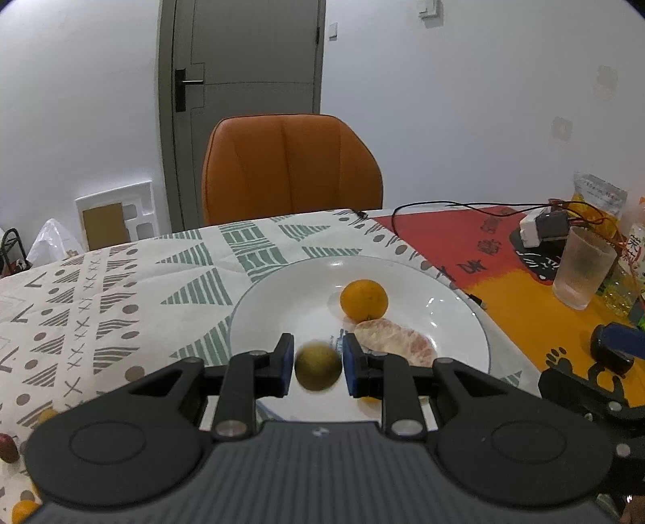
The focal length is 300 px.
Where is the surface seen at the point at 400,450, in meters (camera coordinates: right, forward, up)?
(0.016, 0.051, -0.037)

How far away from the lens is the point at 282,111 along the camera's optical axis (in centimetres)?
149.4

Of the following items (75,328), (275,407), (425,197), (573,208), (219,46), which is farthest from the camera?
(219,46)

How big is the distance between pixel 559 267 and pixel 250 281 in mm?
431

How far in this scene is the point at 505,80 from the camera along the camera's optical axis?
1.951 ft

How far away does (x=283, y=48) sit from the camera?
1.299m

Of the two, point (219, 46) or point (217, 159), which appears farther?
point (219, 46)

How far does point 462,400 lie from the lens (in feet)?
0.218

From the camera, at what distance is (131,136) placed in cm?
120.0

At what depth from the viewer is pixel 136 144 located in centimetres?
123.3

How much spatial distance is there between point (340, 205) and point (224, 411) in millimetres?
768

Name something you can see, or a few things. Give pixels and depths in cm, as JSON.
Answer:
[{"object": "orange chair", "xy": [289, 165], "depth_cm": 73.6}, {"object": "peeled citrus fruit", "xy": [398, 342], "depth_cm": 23.6}, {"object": "blurred greenish-yellow fruit", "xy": [317, 365], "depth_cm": 12.6}, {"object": "white plate", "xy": [464, 322], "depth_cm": 24.2}]

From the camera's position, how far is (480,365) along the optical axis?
0.196m

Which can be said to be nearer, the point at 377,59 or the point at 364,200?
the point at 364,200

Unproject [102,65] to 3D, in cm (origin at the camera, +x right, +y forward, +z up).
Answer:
(-108.3, 92.3, 101.2)

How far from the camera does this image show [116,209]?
128.9 centimetres

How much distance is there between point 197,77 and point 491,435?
166.6 cm

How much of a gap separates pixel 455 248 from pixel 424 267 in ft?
0.473
